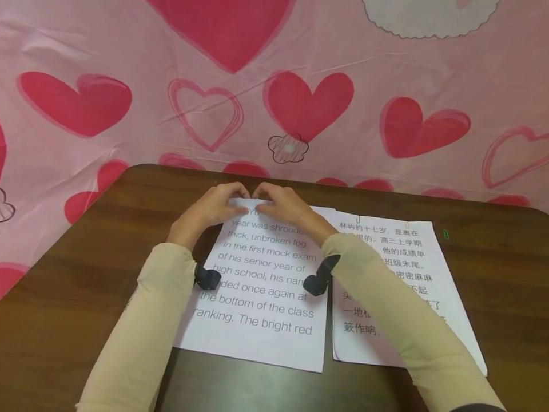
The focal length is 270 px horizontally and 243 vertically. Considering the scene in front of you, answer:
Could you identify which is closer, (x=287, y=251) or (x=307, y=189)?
(x=287, y=251)

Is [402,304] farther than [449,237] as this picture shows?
No

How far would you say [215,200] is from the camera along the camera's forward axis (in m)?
0.437

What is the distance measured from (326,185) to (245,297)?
35.0 cm

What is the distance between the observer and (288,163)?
0.598 meters

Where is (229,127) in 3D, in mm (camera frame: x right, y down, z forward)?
(-90, -177, 547)

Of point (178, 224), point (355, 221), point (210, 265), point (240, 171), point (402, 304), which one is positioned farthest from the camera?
point (240, 171)

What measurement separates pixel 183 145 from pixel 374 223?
455mm

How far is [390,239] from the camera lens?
0.509m

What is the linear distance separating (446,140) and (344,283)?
0.373 metres

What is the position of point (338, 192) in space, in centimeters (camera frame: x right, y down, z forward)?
(15.7, -3.6, 63.8)

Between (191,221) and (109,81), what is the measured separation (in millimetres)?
310

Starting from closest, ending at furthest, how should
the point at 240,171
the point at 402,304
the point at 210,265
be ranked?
the point at 402,304 → the point at 210,265 → the point at 240,171

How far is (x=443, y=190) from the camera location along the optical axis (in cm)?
58.5

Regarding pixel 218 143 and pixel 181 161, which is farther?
pixel 181 161

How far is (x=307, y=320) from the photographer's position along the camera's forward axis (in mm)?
395

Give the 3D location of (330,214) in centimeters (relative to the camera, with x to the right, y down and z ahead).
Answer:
(11.8, 2.0, 55.3)

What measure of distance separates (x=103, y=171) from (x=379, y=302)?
1.967 ft

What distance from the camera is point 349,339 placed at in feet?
1.221

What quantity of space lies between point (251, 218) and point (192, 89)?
0.289 metres

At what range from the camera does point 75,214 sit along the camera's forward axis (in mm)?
527

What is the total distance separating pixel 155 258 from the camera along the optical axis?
0.357 m

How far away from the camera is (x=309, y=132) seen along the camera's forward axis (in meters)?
0.531
